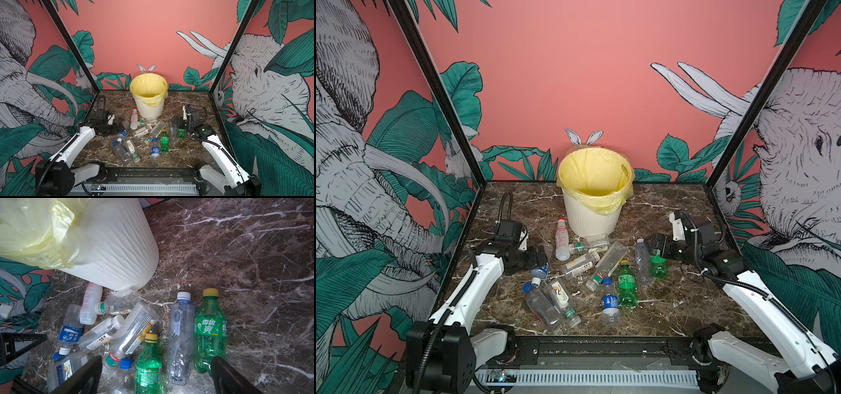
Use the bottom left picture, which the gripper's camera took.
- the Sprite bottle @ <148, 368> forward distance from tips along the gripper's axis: 8.6 cm.
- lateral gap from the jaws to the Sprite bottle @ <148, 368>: Left: 1.6 cm.
